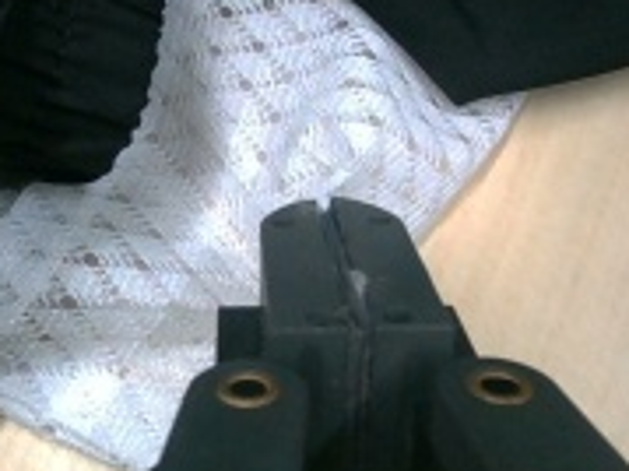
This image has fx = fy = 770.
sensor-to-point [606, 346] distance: 11.2 centimeters
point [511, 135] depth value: 12.4 centimeters
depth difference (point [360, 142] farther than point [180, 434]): 3.8 centimeters
